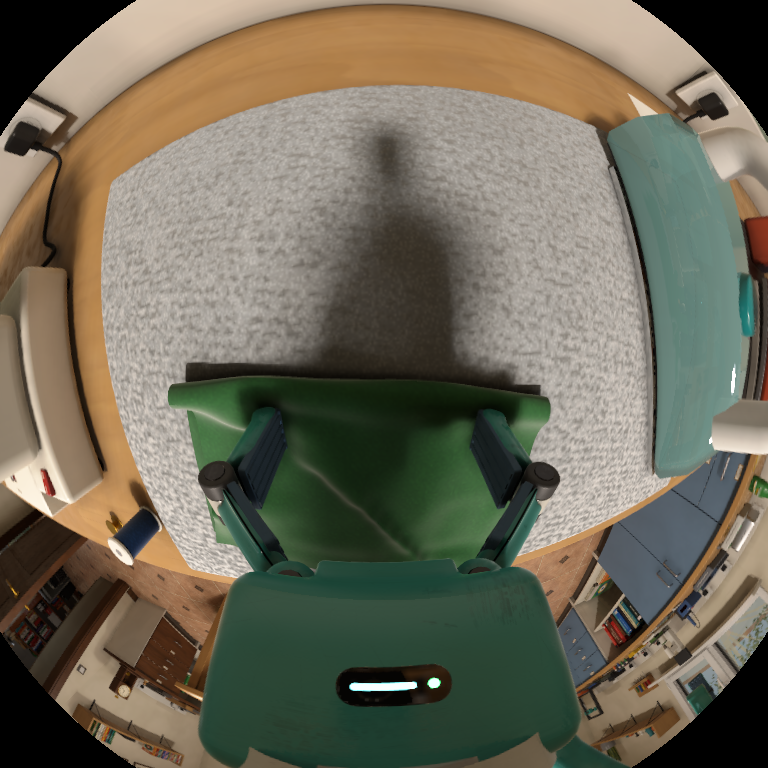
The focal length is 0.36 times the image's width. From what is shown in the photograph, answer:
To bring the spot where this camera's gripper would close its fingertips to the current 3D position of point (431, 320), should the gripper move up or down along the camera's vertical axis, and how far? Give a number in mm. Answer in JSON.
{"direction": "up", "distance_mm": 53}

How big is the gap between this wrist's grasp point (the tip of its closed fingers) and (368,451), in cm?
1.3

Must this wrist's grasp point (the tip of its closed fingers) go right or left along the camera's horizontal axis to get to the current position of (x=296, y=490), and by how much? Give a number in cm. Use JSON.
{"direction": "left", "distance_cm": 4.8}

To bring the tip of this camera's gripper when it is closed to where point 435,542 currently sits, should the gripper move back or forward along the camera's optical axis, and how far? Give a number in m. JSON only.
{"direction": "forward", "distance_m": 0.021}

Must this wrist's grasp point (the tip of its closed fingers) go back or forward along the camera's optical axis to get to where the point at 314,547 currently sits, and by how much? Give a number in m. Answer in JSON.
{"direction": "forward", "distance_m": 0.019}

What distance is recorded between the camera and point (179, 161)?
0.098m

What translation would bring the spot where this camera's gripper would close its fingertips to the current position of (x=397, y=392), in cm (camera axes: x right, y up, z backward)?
(0.9, 1.8, 0.8)

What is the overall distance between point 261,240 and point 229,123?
97 millimetres

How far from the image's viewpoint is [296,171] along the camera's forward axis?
10.8 centimetres

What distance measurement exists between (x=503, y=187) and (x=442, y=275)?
0.219 feet

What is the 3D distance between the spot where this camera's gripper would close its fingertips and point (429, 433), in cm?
2.6

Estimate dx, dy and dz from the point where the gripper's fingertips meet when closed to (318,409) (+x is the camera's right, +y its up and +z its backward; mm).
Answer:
(-28, 11, 10)

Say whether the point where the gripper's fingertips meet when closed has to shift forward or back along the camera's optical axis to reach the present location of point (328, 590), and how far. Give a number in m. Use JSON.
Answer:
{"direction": "back", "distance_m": 0.092}

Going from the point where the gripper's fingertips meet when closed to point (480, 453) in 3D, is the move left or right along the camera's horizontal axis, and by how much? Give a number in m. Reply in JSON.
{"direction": "right", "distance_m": 0.049}

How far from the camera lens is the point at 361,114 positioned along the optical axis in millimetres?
101

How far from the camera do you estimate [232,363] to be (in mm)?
129

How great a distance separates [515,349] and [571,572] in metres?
2.166

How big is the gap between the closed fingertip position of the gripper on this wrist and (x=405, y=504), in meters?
0.051

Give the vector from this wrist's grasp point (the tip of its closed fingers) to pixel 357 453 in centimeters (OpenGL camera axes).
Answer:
(-1.1, -1.3, -0.1)

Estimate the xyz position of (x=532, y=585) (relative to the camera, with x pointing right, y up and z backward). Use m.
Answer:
(0.032, -0.043, -0.041)
